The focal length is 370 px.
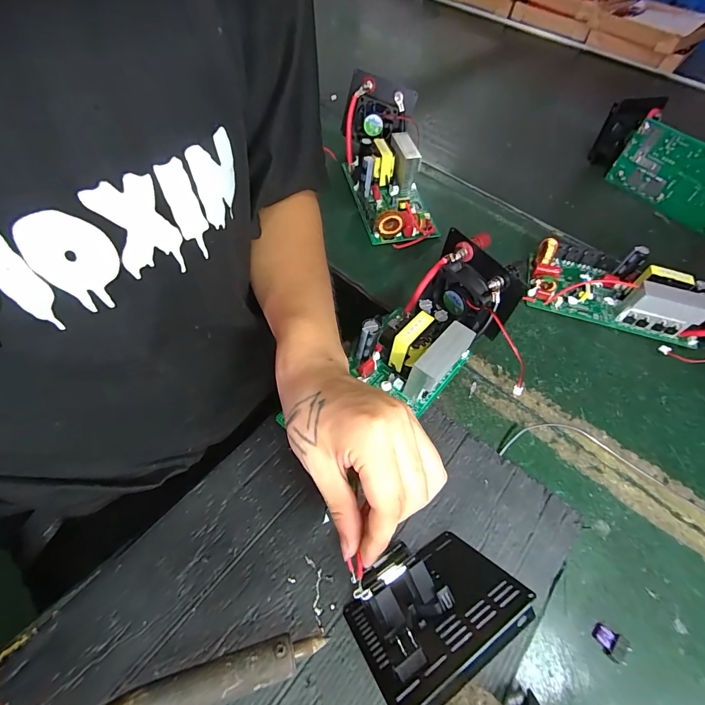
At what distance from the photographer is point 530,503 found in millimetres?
304

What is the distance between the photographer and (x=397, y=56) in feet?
4.298

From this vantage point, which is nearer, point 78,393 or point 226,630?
point 78,393

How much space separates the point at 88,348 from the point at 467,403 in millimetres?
306

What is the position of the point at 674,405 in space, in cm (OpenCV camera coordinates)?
(32.2, 5.3, 36.9)

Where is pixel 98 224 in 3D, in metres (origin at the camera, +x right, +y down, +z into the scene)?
(-0.118, -0.060, 0.172)

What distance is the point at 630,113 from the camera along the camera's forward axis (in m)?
0.576

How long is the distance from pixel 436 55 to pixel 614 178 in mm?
984

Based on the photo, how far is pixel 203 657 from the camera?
9.61 inches

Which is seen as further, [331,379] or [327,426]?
[331,379]

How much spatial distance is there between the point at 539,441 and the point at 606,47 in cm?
119.6

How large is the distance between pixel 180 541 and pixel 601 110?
138.3 cm

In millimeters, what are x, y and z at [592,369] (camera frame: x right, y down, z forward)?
(255, 18, 392)

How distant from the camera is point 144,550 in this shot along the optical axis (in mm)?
273

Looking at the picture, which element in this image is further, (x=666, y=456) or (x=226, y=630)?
(x=666, y=456)

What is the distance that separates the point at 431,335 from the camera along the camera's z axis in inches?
13.26

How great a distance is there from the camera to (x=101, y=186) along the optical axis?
16.4 cm

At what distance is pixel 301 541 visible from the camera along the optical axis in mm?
284

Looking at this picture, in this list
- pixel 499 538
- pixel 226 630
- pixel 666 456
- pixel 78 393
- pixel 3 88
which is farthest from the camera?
pixel 666 456

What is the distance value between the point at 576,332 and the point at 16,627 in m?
0.659

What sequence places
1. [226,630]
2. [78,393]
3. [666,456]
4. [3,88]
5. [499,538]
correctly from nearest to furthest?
[3,88] → [78,393] → [226,630] → [499,538] → [666,456]

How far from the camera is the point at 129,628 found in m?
0.250

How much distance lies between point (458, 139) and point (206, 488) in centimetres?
144.9
